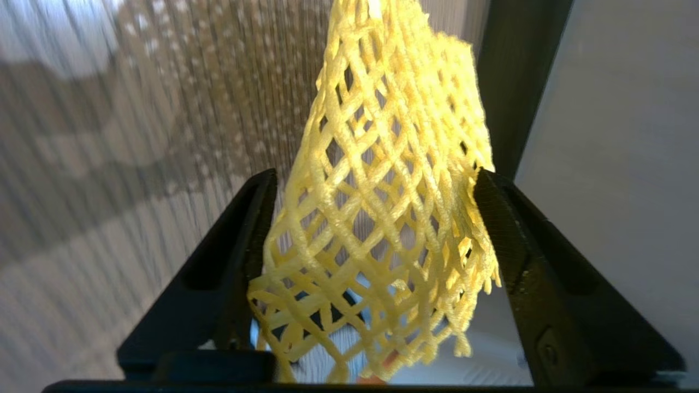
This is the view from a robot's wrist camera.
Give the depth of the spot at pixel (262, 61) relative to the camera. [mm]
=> 174 millimeters, roughly.
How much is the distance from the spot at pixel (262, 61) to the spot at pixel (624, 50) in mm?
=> My estimate is 326 millimeters.
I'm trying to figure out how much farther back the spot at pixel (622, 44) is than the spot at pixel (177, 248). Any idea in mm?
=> Something like 118 millimeters.
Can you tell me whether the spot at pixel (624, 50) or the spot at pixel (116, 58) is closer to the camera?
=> That would be the spot at pixel (116, 58).
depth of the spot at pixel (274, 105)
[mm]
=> Maybe 191 millimeters.
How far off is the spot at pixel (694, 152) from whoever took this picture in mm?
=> 333 millimeters from the camera.
